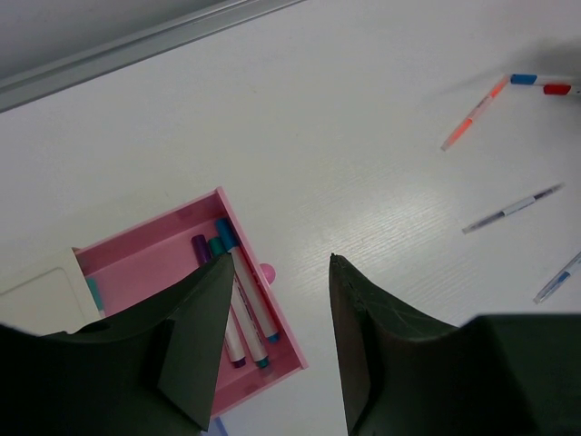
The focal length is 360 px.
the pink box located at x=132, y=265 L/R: left
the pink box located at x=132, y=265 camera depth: 321 mm
